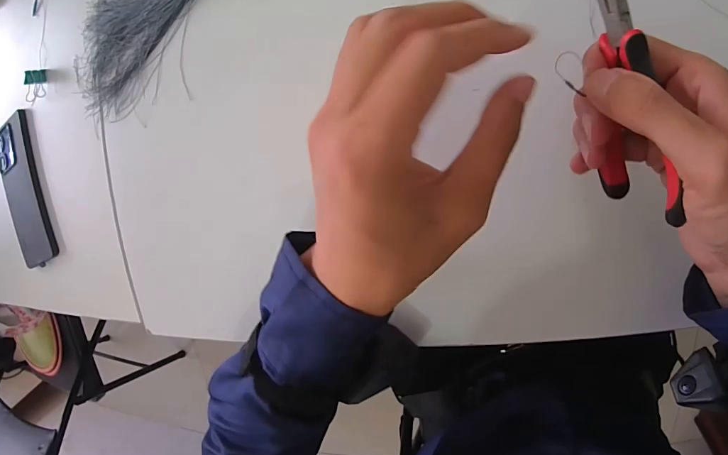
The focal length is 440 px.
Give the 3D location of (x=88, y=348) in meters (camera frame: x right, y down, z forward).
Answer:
(-0.761, 0.316, 0.977)

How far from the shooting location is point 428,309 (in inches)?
11.09

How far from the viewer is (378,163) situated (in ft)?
0.46

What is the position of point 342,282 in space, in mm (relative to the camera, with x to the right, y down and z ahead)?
(-9, 24, 189)

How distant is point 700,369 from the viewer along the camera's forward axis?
6.94 inches

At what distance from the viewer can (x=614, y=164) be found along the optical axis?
7.41 inches

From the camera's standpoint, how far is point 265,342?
0.737ft

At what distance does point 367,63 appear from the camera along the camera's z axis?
0.14m

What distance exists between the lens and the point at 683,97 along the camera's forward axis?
5.61 inches

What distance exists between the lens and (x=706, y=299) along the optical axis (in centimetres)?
17.6

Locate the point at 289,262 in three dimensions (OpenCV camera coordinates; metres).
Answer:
(-0.038, 0.017, 0.218)

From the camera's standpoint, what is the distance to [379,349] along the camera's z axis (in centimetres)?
26.1
